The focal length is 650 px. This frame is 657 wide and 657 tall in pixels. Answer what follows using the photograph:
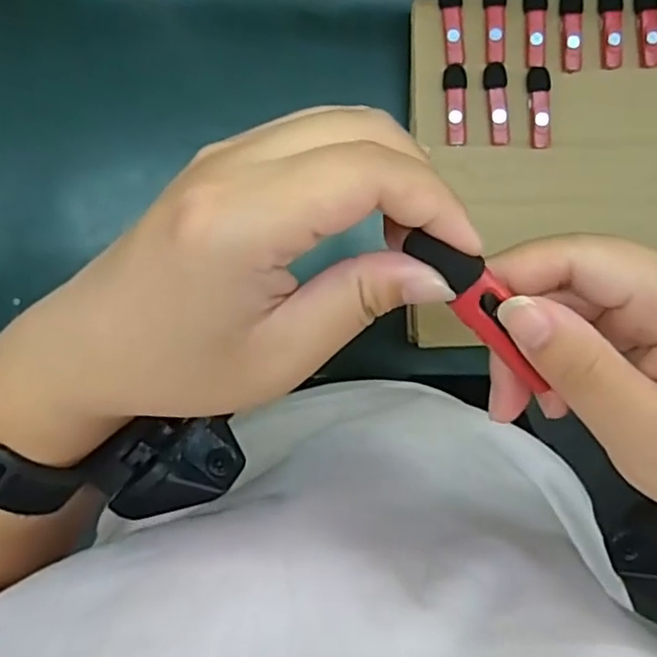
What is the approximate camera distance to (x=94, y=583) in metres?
0.23

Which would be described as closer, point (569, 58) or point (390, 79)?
point (569, 58)

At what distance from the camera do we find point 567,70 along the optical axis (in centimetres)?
51.8

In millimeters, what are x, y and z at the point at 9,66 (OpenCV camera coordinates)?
(-288, -241, 610)

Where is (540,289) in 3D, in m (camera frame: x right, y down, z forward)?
(0.065, -0.012, 0.194)

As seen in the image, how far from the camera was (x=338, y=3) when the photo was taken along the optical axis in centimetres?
57.5

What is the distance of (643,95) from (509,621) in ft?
1.53

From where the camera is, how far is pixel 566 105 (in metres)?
0.52

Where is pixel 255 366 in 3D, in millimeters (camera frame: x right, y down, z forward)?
(-19, 9, 183)

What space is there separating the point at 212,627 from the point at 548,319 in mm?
135

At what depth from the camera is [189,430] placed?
0.26 meters

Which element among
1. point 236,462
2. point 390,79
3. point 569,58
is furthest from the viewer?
point 390,79

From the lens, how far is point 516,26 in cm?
51.1

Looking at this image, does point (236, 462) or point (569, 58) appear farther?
point (569, 58)

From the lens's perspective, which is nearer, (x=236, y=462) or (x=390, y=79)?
(x=236, y=462)

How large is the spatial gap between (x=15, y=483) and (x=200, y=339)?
109mm

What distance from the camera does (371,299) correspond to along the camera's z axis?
0.18m

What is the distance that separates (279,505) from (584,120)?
0.43 meters

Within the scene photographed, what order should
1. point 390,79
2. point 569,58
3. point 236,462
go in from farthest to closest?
point 390,79, point 569,58, point 236,462

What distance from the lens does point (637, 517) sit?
25.7 centimetres

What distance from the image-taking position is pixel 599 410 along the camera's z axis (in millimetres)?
180

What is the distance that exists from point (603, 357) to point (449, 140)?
1.279 ft

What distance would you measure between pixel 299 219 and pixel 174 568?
133 mm
